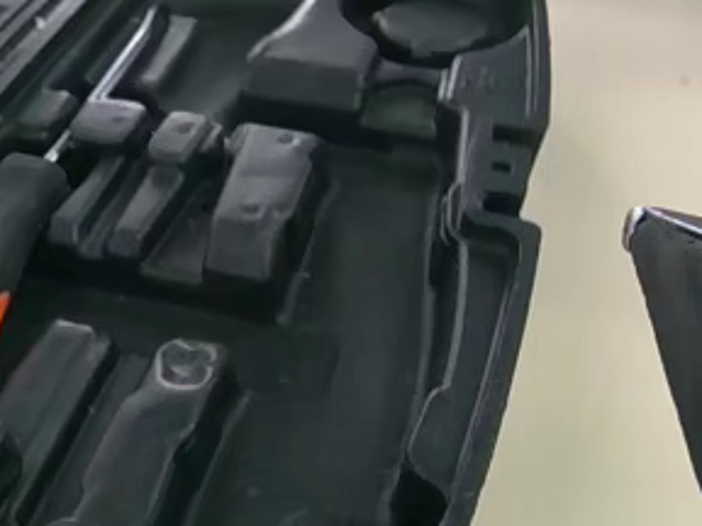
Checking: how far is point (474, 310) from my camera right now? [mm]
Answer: I'd estimate 203 millimetres.
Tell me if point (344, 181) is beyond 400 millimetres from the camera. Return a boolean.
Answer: false
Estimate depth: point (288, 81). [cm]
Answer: Point (288, 81) sits about 26.8 centimetres away.
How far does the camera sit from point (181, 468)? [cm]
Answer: About 17.6 centimetres from the camera.
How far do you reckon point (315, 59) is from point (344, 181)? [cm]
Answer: It comes to 3.9 centimetres.
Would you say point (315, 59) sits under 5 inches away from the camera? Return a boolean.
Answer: false
